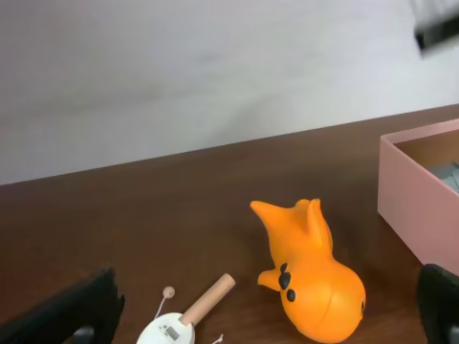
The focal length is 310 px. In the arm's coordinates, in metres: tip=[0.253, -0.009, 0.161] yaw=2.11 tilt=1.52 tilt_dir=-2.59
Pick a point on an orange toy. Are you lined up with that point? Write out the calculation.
Orange toy: pixel (318, 286)
Where the gripper would land if it went straight down: below the image
Offset right in the image ~ 0.020 m
Offset up in the image ~ 0.088 m
Image right, in the arm's axes = (cos(yaw), sin(yaw)) = (cos(2.11), sin(2.11)) = (-0.513, 0.858)
Image up, in the arm's axes = (-sin(yaw), cos(yaw)) = (-0.858, -0.513)
Move = offset right * image right + offset up * image up = 0.020 * (-0.513, 0.858) + 0.088 * (-0.858, -0.513) = (-0.086, -0.028) m
New position = tip + move = (0.253, -0.009) + (-0.086, -0.028) = (0.167, -0.037) m
Distance to move = sqrt((-0.086)**2 + (-0.028)**2) = 0.090 m
Lined up (within 0.02 m)? 0.090 >= 0.02, so no
